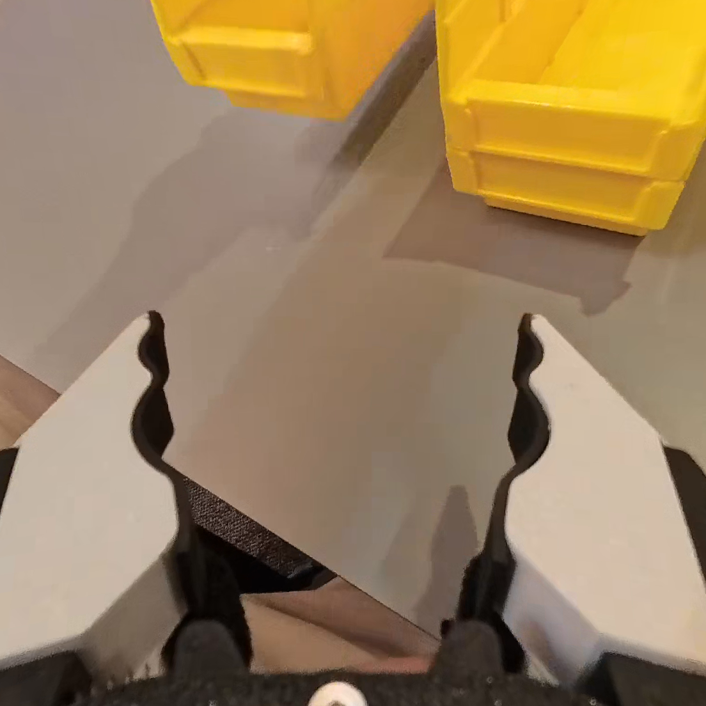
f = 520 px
If I drew a straight line from the grey table at (52,160) to the surface at (293,19), how long would it be? Use cm.
25.0

How far back from the lens is the surface at (354,490)? Use cm.
22.2

Report the point-to-point distance between the surface at (354,490) and the surface at (14,6). Use cm.
81.2

distance from camera to the grey table at (52,160)? Use cm.
44.2

Distance of the surface at (418,443) from the lens? Use cm.
22.6

camera to the surface at (293,19) distance pls
Use cm.
33.4

